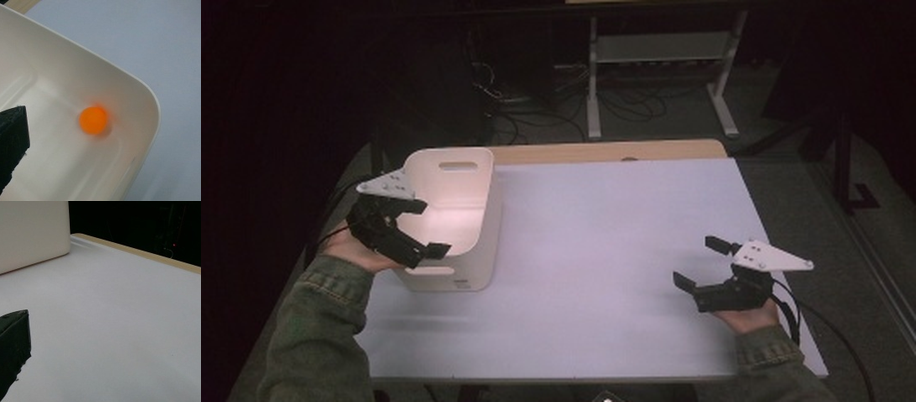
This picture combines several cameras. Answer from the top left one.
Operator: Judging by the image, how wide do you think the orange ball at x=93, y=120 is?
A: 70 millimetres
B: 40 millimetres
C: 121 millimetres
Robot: B: 40 millimetres
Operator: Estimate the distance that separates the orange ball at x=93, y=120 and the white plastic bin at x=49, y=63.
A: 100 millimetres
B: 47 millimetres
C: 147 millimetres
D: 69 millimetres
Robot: A: 100 millimetres
